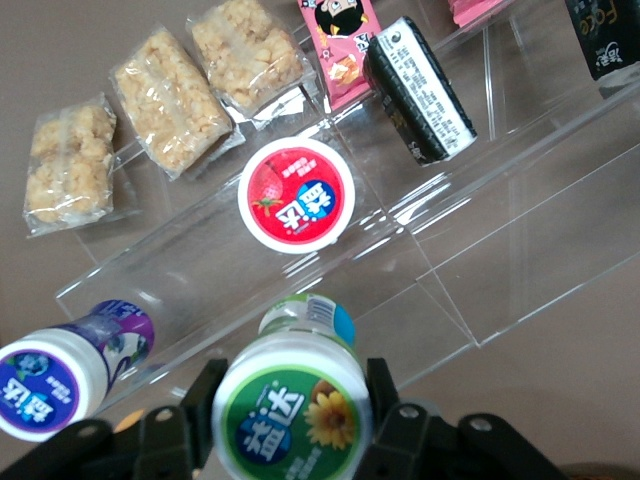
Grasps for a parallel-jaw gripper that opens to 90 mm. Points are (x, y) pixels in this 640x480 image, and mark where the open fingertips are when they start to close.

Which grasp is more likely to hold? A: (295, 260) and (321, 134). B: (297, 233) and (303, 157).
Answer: A

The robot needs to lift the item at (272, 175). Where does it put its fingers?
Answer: [[297, 265], [304, 123]]

